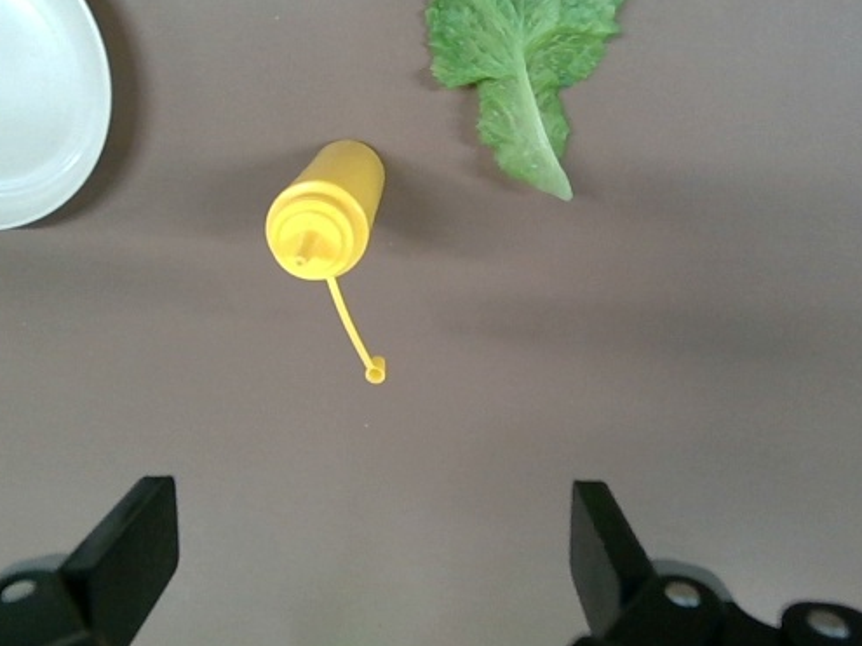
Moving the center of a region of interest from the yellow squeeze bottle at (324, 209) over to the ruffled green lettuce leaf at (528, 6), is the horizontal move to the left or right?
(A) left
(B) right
B
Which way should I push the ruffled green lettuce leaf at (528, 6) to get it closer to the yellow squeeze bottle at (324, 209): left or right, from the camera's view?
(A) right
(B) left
B
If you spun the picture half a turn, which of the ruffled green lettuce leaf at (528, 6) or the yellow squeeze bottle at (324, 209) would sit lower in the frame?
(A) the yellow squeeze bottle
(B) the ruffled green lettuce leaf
B
